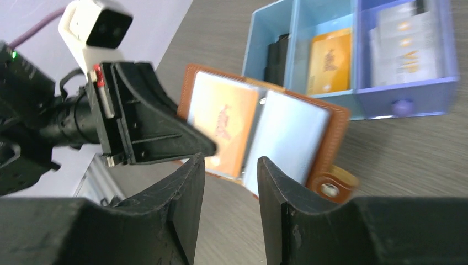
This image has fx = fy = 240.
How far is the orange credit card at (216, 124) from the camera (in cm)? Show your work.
True size: about 5.6 cm
Opposite edges: (193, 118), (249, 133)
Size in pixels = sqrt((249 - 193)^2 + (133 - 118)^2) = 58 px
Depth = focal length * true size / size in pixels = 240 * 5.6 / 58 = 23.2 cm
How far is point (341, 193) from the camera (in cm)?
17.4
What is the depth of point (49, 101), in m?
0.241
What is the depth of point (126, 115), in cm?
22.1
